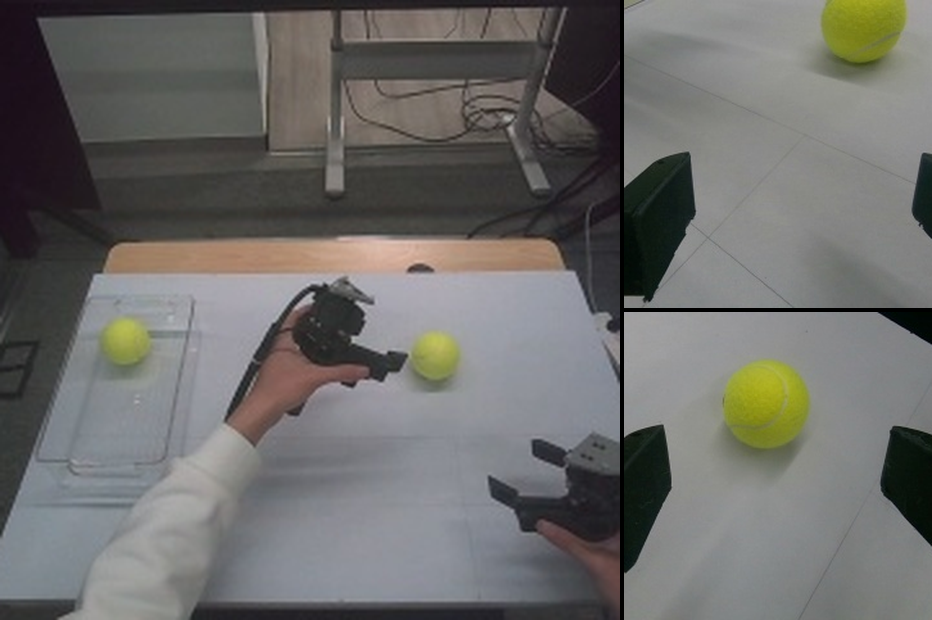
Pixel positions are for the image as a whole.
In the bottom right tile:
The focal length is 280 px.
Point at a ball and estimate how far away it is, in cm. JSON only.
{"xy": [765, 403], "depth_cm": 18.6}
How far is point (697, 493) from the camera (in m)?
0.208
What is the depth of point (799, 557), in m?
0.201
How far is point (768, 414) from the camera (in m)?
0.188
